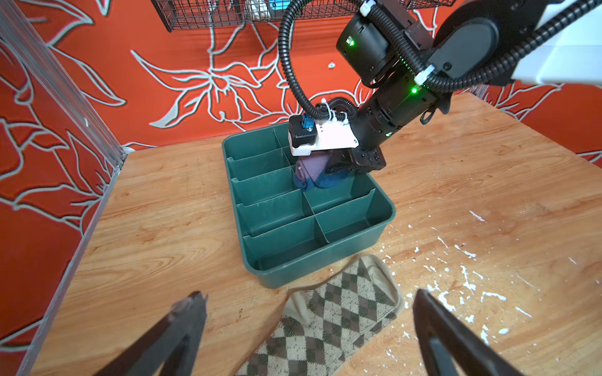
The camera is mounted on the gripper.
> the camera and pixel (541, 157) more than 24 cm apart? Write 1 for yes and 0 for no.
1
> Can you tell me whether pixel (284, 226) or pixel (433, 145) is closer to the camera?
pixel (284, 226)
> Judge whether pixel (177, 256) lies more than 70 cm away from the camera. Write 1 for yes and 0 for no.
0
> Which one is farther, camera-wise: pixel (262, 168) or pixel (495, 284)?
pixel (262, 168)
